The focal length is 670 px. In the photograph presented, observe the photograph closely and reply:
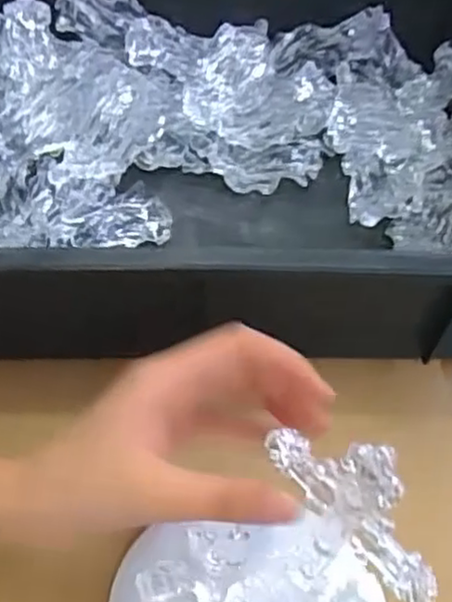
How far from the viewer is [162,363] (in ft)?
0.830

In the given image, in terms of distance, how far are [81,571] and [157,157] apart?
0.290 meters

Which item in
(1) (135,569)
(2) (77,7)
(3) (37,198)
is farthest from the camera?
(2) (77,7)

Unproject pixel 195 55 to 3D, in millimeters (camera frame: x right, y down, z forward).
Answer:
(-22, -157, 486)

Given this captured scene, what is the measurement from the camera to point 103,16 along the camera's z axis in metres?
0.480

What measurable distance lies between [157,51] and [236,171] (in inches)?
3.57

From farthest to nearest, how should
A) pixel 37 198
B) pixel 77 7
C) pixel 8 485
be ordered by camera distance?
pixel 77 7 > pixel 37 198 > pixel 8 485

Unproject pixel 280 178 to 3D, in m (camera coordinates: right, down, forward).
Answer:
(0.035, -0.078, 0.479)

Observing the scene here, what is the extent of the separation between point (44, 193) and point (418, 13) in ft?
0.883

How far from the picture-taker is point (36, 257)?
1.027 ft

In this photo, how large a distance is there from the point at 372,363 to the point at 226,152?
178 millimetres

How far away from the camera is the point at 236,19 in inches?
19.40

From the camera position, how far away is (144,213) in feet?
1.452

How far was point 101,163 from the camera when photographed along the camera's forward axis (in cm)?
44.4

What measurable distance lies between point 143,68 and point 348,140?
14.3 centimetres

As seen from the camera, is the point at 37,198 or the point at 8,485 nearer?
the point at 8,485

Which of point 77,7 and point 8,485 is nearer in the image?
point 8,485

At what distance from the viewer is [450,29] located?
495mm

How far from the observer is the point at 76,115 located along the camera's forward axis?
44.0 cm

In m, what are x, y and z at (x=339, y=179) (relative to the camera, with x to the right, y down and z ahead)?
(0.077, -0.080, 0.500)

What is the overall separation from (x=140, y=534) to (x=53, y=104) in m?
0.272

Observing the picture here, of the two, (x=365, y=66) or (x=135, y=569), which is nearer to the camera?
(x=135, y=569)

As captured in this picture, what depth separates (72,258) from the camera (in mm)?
316
